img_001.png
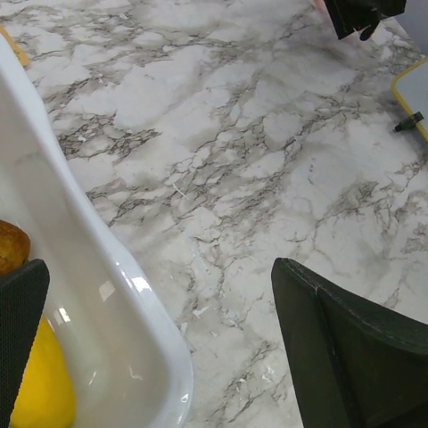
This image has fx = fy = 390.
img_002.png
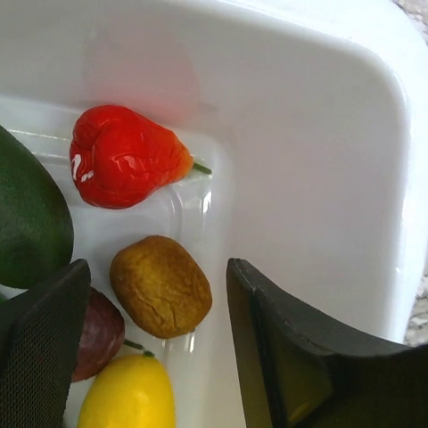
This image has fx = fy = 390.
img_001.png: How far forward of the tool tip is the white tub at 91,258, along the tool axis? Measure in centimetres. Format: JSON {"result_cm": 6.3}
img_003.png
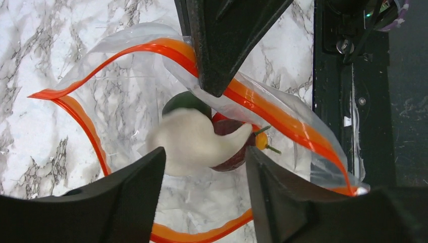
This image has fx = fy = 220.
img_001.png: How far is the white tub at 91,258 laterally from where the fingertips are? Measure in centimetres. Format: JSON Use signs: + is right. {"right_cm": -5.0}
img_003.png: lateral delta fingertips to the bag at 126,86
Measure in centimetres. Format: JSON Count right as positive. {"right_cm": -13.7}
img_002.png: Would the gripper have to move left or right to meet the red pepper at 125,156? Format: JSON {"result": "left"}
